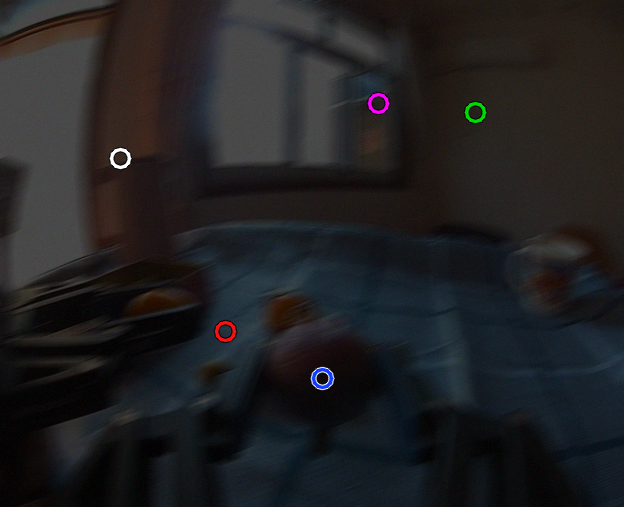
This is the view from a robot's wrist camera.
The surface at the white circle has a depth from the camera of 0.944 m.
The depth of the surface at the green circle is 1.950 m.
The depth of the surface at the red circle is 0.274 m.
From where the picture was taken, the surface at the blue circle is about 0.089 m away.
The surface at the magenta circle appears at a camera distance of 2.107 m.
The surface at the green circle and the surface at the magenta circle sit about 0.917 m from each other.
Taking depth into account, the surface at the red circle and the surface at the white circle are 1.130 m apart.
